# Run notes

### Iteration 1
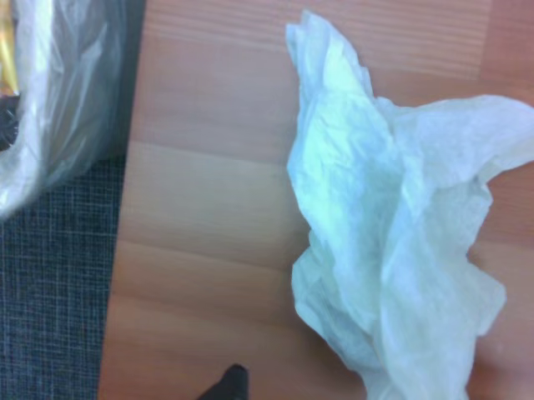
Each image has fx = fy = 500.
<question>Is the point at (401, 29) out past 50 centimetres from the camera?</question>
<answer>No</answer>
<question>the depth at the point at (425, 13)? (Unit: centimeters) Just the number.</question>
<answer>24.0</answer>
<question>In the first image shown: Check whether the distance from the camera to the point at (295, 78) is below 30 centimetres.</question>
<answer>Yes</answer>
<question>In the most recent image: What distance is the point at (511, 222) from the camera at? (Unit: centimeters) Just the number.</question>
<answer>25.0</answer>

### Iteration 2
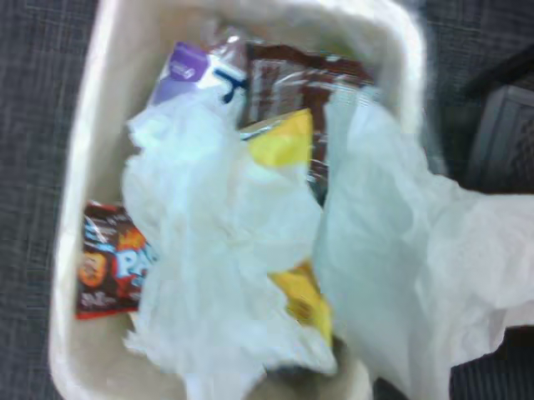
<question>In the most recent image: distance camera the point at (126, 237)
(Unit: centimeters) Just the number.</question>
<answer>35.5</answer>
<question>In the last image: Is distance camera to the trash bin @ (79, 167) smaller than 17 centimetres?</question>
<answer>No</answer>
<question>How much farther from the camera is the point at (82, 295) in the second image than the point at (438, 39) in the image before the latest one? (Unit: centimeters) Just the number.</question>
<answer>10.9</answer>
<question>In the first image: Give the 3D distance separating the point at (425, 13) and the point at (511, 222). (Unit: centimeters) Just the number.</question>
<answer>11.0</answer>
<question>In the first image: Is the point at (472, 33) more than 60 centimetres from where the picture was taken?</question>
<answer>No</answer>
